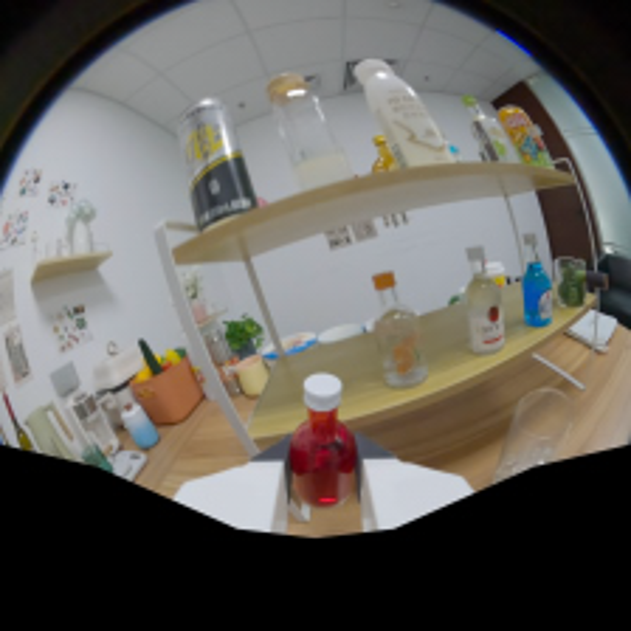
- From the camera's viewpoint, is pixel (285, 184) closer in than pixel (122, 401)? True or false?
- False.
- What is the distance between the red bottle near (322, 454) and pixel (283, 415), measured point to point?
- 130 mm.
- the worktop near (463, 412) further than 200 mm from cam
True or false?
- True.
